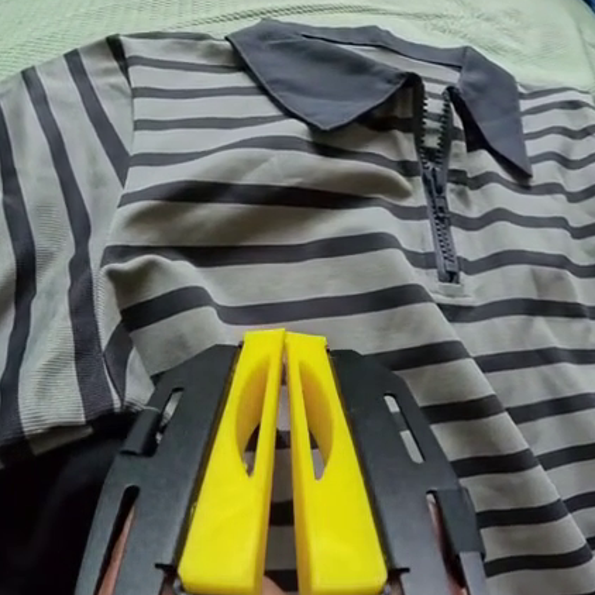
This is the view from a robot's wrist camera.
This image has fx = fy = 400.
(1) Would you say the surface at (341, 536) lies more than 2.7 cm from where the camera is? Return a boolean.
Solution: True
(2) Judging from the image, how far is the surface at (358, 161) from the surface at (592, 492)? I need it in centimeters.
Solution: I'd say 29.5 cm.
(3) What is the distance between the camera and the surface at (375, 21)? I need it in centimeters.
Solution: It's about 40.7 cm away.
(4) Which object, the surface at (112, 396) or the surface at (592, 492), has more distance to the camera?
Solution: The surface at (592, 492), it's more distant.
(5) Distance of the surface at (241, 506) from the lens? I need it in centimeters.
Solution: Somewhere near 6.9 cm.
